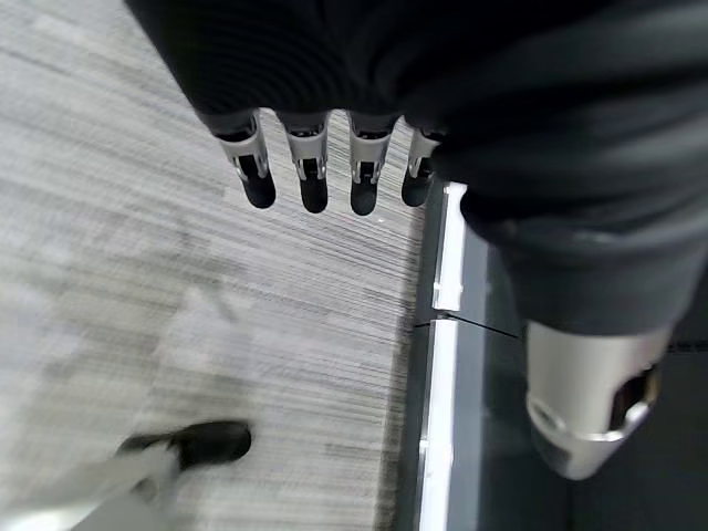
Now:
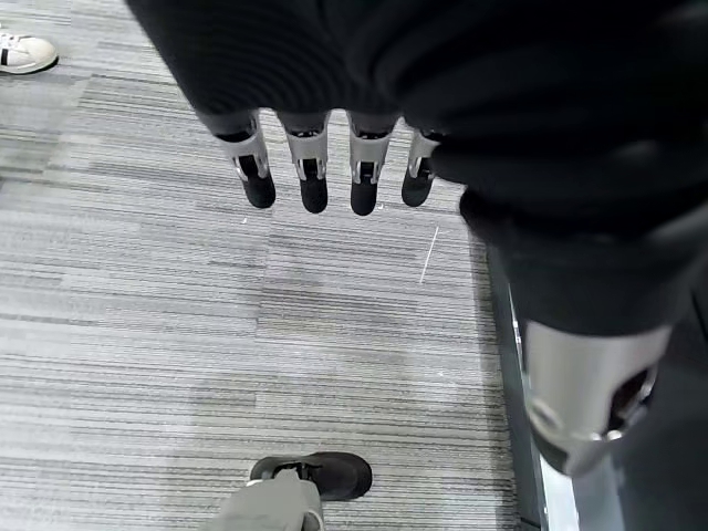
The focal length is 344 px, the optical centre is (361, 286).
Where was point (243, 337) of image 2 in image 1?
hidden
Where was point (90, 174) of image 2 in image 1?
out of view
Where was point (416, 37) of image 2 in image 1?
on the gripper
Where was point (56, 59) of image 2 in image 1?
out of view
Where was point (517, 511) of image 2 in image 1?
[416, 319]
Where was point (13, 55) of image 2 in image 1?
out of view
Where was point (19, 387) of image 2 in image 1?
out of view
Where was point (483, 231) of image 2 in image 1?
on the gripper
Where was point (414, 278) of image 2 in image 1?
hidden
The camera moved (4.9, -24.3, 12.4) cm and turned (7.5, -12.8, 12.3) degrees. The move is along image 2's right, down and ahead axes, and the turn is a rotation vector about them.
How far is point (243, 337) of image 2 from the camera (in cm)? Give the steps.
Same point in image 1: hidden, so can't triangulate
Depth: about 59.6 cm
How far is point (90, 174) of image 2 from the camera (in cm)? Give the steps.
Same point in image 1: out of view, so can't triangulate
Depth: about 66.9 cm
